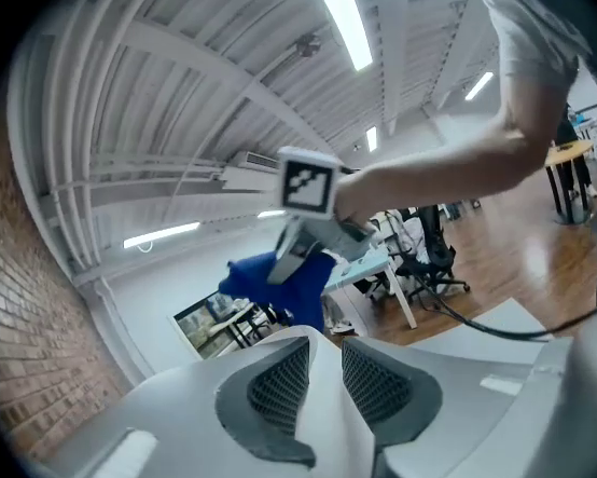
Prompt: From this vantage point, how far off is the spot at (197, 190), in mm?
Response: 2293 mm.

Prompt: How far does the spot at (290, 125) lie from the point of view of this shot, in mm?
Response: 2190 mm.

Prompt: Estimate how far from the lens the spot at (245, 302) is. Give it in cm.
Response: 304.1 cm.

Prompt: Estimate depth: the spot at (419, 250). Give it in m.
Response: 1.349 m.

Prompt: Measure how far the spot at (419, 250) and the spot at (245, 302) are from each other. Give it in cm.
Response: 304.6 cm.

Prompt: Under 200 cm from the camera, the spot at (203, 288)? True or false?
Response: False.

